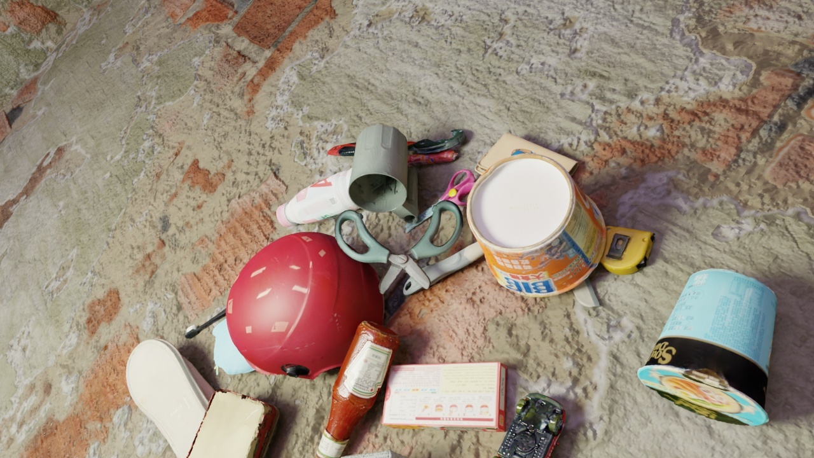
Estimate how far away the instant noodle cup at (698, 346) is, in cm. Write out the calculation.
Edges: (712, 268), (713, 419)
Real size across the line of sight ≈ 14.4 cm
Size in pixels = √((713 − 712)² + (419 − 268)²) = 151 px
Focal length ≈ 580 px
Distance = focal length × real size / size in pixels = 580 × 14.4 / 151 = 55.3 cm
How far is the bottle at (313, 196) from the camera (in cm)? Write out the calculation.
Edges: (275, 214), (348, 190)
Real size across the line of sight ≈ 12.6 cm
Size in pixels = √((348 − 275)² + (214 − 190)²) = 77 px
Distance = focal length × real size / size in pixels = 580 × 12.6 / 77 = 94.9 cm
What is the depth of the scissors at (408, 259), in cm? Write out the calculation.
Edges: (334, 234), (460, 234)
Real size across the line of sight ≈ 17.2 cm
Size in pixels = 460 − 334 = 126 px
Distance = focal length × real size / size in pixels = 580 × 17.2 / 126 = 79.2 cm
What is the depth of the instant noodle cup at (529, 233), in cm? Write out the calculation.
Edges: (536, 154), (536, 296)
Real size across the line of sight ≈ 16.5 cm
Size in pixels = 296 − 154 = 142 px
Distance = focal length × real size / size in pixels = 580 × 16.5 / 142 = 67.4 cm
